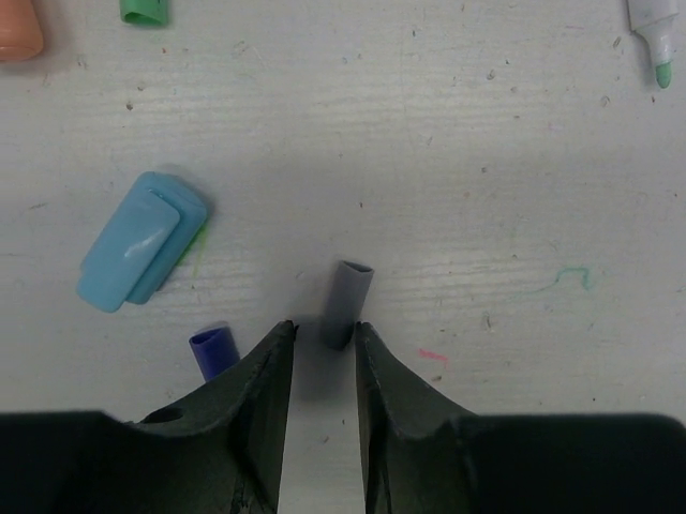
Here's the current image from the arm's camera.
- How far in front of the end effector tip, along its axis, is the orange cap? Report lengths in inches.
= 1.7
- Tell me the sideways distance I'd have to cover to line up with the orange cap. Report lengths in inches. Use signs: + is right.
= -3.2
